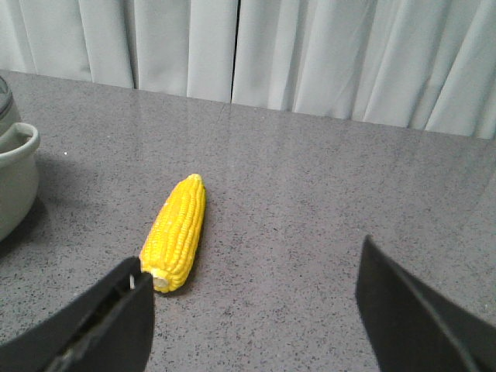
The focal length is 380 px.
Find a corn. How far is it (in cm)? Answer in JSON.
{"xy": [177, 233], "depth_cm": 38.5}
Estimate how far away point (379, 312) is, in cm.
9.9
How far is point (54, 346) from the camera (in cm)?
7.0
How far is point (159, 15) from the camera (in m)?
0.705
